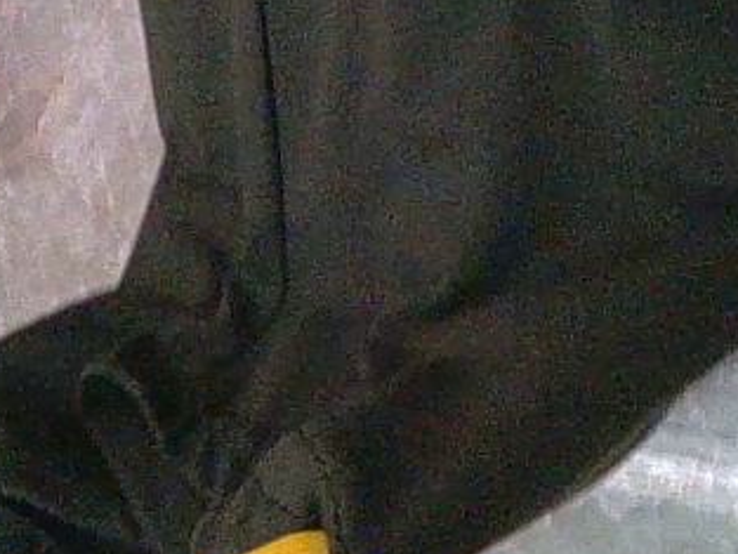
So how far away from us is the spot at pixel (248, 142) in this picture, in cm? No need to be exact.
23
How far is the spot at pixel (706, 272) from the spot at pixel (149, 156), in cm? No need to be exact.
17
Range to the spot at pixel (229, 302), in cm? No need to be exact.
24
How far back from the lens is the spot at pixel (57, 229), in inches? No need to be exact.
12
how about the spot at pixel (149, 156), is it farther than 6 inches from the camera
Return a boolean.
true
